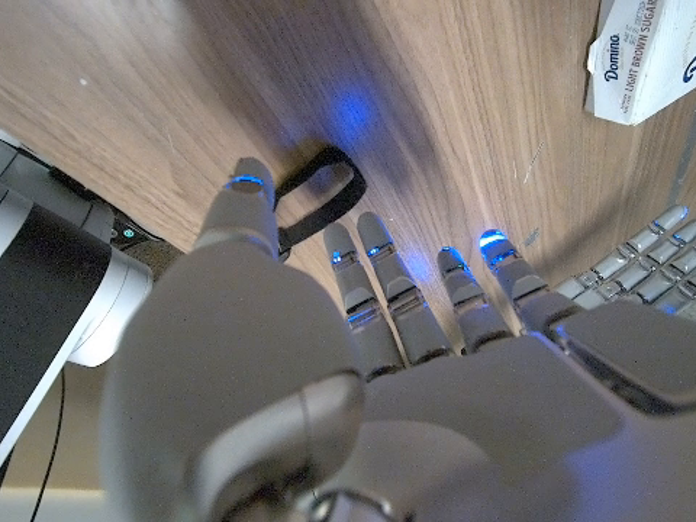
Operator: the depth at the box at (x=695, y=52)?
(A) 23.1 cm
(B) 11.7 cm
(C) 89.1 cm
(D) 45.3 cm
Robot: (A) 23.1 cm
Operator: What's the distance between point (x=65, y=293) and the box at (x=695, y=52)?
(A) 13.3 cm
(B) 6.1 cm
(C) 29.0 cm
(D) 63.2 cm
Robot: (D) 63.2 cm
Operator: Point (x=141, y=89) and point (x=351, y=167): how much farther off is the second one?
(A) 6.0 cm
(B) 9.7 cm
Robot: (A) 6.0 cm
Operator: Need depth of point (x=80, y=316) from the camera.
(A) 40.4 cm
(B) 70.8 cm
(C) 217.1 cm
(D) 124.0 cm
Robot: (A) 40.4 cm
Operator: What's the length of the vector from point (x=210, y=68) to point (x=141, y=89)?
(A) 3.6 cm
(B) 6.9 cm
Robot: (A) 3.6 cm
